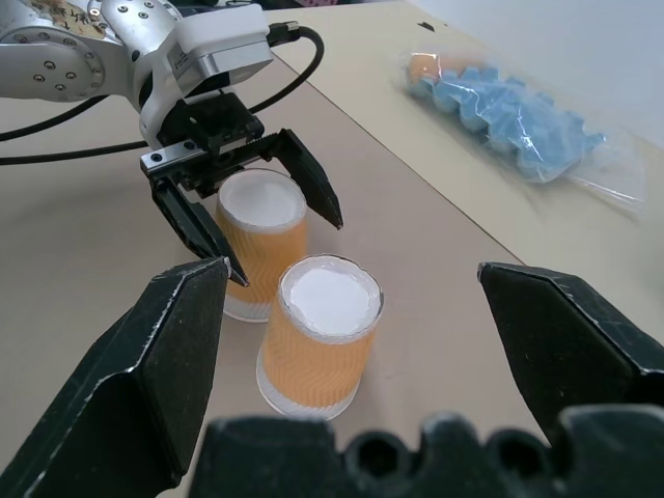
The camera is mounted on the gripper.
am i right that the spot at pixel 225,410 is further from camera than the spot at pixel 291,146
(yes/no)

No

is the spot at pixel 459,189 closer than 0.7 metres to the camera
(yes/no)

Yes

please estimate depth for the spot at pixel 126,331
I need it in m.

0.062

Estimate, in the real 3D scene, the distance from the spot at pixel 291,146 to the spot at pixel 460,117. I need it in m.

0.325

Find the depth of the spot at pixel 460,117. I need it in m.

0.523

